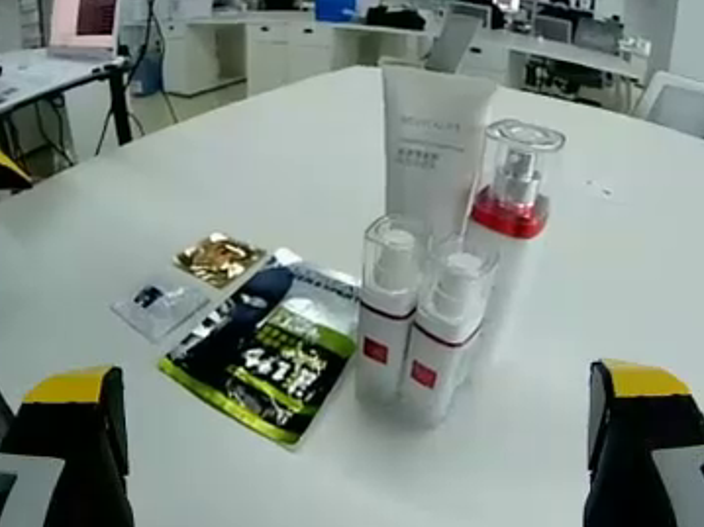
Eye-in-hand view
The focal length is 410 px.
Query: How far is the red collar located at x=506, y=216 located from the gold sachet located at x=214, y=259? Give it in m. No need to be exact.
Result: About 0.27 m.
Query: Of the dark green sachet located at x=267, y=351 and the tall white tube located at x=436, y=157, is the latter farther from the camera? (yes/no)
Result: No.
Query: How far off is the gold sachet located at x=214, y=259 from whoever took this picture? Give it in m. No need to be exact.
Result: About 0.37 m.
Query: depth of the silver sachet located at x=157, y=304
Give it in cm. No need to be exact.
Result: About 32 cm.
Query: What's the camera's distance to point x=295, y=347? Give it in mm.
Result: About 287 mm.
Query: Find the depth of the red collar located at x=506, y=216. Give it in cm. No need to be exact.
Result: About 20 cm.
